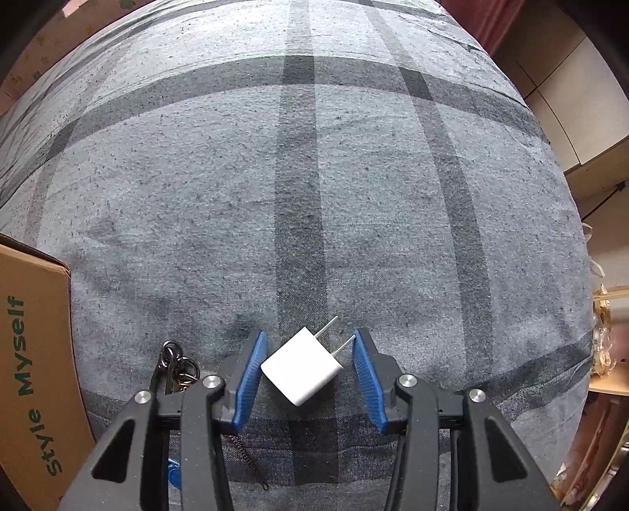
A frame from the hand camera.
Is the surface at 285,177 more than 8.2 inches from where the picture was taken?
Nope
Quick sanity check: the surface at 254,469 more than 2 inches out from the camera?
Yep
The surface at 242,172 closer than 3 inches to the lens?
Nope
How far into the scene is the surface at 252,285, counting from the camera, in inches? Leave out the unit.
5.2
Find the depth of the surface at 394,241. Give it in inches. Leave out the unit.
5.5
what depth is the surface at 187,247 at
Give it in inches. Leave out the unit.
5.3
The surface at 242,172 and the surface at 254,469: distance, in inches? Leave out the unit.
7.6
does the camera sit more than 10 inches from the surface at 220,151
Nope
